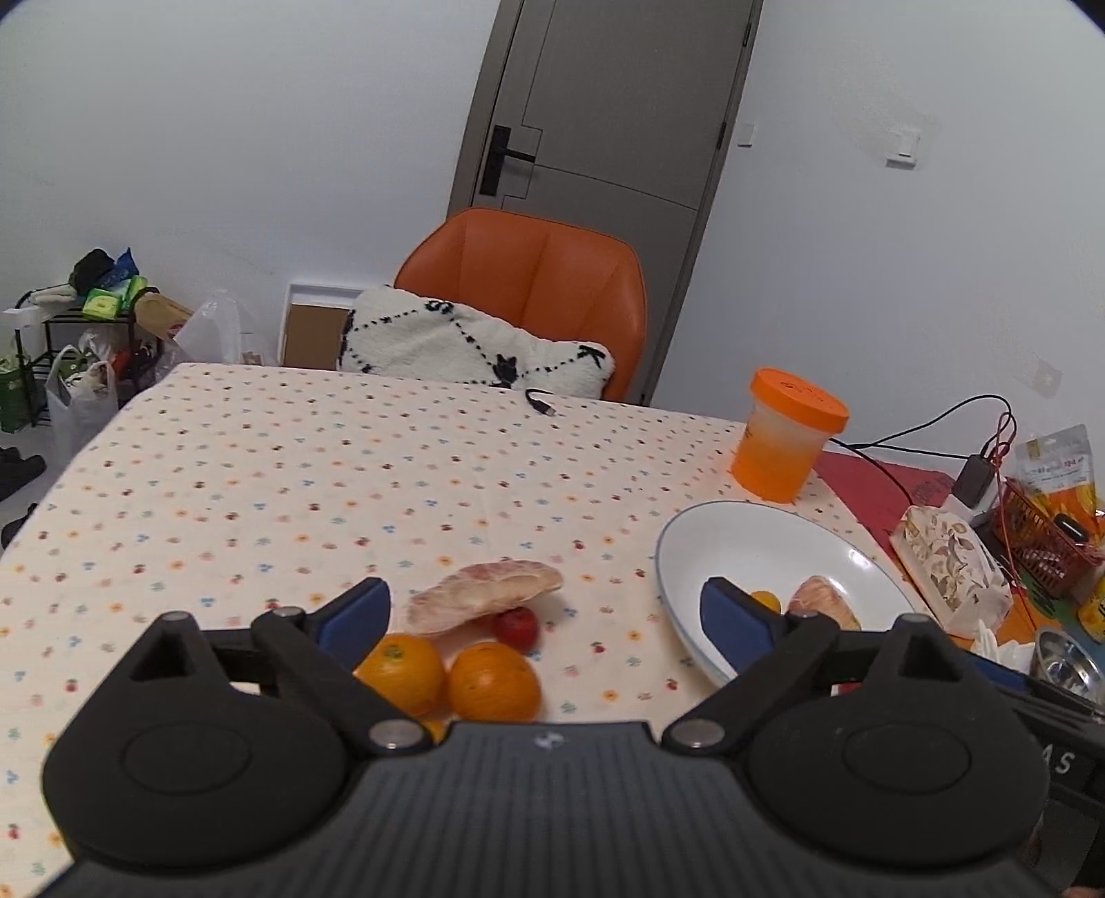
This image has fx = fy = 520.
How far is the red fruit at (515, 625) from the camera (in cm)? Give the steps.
Actual size: about 2.4 cm
Endpoints: (496, 615), (538, 638)
Size in pixels = sqrt((538 - 496)^2 + (638 - 615)^2) = 48 px
Distance = focal length * actual size / size in pixels = 520 * 2.4 / 48 = 26.0 cm
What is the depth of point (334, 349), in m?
1.501
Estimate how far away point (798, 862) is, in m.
0.035
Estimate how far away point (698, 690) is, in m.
0.249
